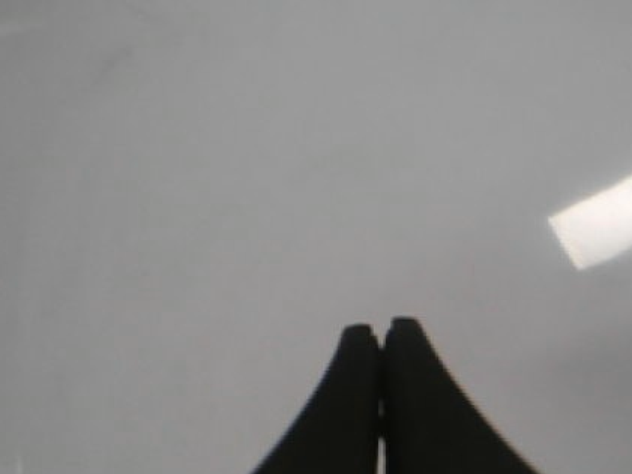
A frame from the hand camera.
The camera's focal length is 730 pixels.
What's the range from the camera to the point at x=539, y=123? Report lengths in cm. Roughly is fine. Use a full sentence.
The z-distance from the camera to the point at x=539, y=123 is 27 cm.
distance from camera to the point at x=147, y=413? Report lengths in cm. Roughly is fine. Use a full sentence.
The distance from the camera to the point at x=147, y=413 is 34 cm.
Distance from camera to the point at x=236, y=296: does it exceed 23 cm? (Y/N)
Y
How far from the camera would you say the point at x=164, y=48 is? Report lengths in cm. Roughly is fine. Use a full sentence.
In camera coordinates, the point at x=164, y=48 has a depth of 43 cm.
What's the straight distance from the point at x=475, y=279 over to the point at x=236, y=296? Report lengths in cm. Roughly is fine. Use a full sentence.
Taking depth into account, the point at x=475, y=279 and the point at x=236, y=296 are 12 cm apart.
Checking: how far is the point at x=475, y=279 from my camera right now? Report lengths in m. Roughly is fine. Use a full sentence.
In this image, the depth of the point at x=475, y=279 is roughly 0.26 m.
